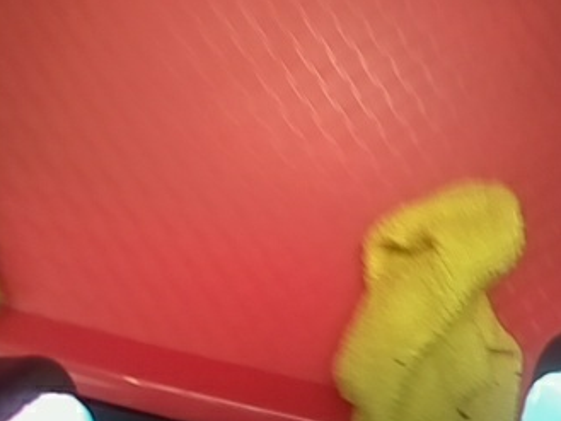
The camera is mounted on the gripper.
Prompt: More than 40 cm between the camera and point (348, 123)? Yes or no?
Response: no

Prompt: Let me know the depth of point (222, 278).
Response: 21.7 cm

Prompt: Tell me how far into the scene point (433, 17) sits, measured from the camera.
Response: 21.9 cm

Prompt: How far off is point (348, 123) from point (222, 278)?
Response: 7.7 cm

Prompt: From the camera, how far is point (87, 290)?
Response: 21.7 cm

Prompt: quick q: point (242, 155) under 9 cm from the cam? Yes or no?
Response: no

